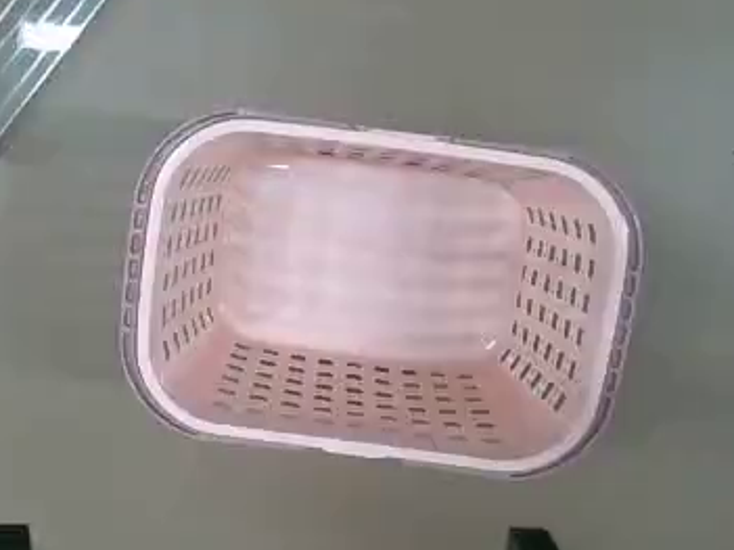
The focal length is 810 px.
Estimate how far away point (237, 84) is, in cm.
63.3
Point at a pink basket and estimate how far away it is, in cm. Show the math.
Position in the image: (377, 444)
Endpoints: (126, 263), (631, 326)
Size in pixels = √((631 − 126)² + (326 − 263)²) = 509 px
Real size ≈ 30.2 cm
Distance = focal length × real size / size in pixels = 810 × 30.2 / 509 = 48.1 cm
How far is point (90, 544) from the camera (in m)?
0.695
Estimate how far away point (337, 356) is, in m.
0.650
